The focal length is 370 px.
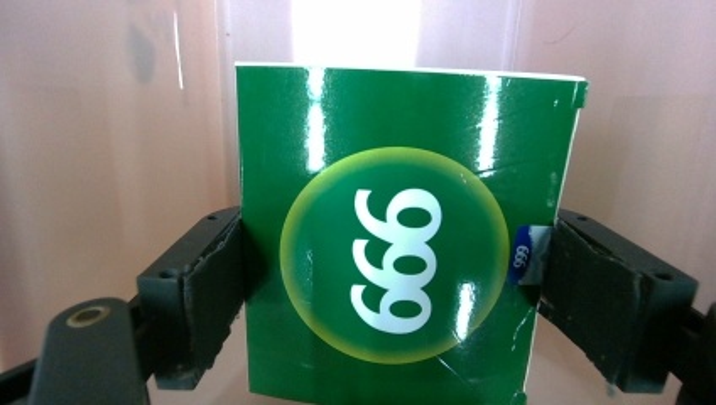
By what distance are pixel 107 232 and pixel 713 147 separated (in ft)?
1.081

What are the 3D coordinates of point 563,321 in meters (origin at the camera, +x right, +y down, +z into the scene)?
(0.045, 0.026, 0.080)

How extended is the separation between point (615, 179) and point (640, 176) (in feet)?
0.044

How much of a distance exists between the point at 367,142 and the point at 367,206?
0.014 metres

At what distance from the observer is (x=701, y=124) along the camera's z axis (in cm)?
18.9

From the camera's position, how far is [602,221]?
20.2cm

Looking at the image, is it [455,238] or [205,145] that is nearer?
[455,238]

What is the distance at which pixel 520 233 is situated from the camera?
8.2 cm

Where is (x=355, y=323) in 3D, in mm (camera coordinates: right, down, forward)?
(0, 29, 88)

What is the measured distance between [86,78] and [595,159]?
0.264 metres

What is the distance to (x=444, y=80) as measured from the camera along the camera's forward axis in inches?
2.92

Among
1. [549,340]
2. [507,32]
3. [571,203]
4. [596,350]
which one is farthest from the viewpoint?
[549,340]

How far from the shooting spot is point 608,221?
20.2 cm

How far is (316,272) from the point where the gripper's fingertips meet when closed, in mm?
34

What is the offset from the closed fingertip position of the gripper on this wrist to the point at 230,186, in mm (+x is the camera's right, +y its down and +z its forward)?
(-77, -15, 84)

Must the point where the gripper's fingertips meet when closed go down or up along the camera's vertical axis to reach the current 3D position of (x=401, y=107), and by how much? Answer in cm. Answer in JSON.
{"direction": "up", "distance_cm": 2.6}

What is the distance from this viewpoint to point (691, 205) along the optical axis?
200 mm

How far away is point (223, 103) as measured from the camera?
18.6 centimetres

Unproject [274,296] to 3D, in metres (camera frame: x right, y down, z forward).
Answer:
(-0.020, 0.023, 0.090)

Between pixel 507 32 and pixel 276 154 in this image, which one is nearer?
pixel 276 154

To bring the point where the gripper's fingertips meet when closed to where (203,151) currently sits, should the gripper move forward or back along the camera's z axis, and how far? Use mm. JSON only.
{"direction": "forward", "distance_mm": 79}

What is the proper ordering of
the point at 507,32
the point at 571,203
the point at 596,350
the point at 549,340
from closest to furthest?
the point at 596,350
the point at 507,32
the point at 571,203
the point at 549,340

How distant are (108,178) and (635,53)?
278 mm

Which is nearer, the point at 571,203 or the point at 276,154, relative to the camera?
the point at 276,154

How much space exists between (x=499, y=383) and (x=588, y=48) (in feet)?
0.557

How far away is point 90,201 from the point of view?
0.651 ft

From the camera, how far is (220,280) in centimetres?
7.8
